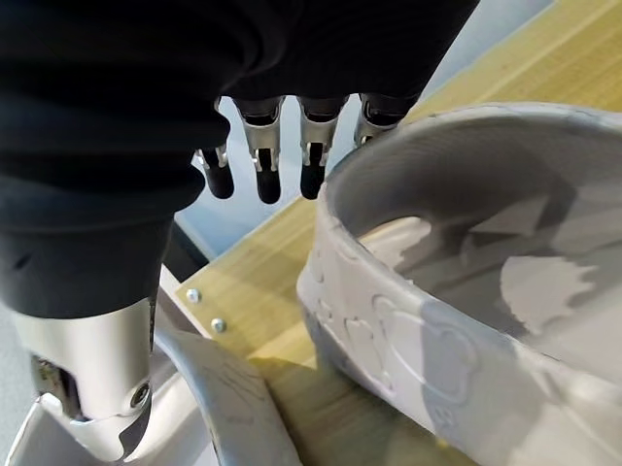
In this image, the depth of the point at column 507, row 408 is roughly 8.7 centimeters.
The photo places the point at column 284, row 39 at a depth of 5.8 centimeters.
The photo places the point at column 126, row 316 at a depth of 7.4 centimeters.
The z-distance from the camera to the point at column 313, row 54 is 6.7 centimeters.
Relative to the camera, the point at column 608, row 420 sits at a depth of 6.4 centimeters.
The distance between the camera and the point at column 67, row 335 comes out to 7.0 centimeters.
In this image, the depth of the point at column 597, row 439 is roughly 7.2 centimeters.
